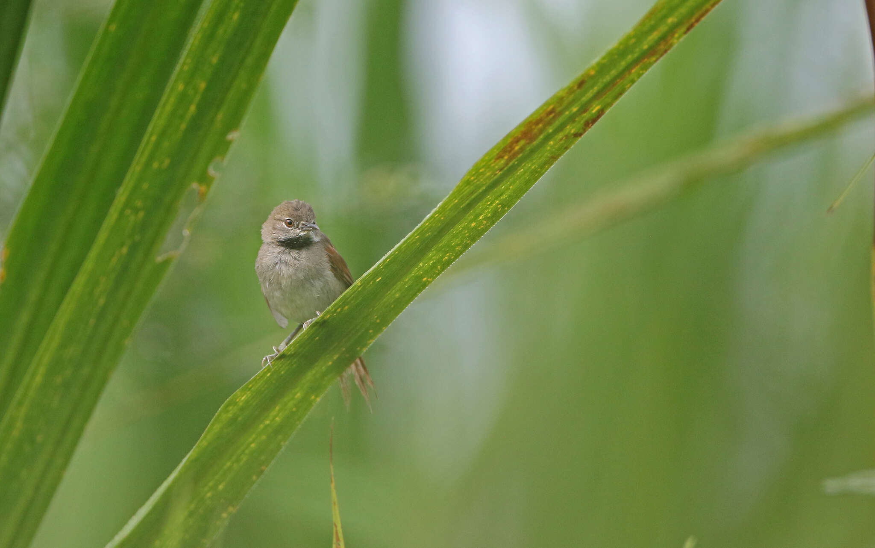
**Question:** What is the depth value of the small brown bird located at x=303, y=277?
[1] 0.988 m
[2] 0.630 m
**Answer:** [2] 0.630 m

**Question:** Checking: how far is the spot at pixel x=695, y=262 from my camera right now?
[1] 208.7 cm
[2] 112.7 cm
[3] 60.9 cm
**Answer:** [3] 60.9 cm

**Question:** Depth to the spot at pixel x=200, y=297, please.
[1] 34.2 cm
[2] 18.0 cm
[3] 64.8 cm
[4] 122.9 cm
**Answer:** [3] 64.8 cm

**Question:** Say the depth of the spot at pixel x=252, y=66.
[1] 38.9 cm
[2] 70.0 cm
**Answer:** [1] 38.9 cm

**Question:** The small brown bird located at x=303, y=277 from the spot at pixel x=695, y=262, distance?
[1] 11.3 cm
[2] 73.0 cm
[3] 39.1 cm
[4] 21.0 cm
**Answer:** [4] 21.0 cm

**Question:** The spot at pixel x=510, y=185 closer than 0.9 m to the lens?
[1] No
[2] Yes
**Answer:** [2] Yes

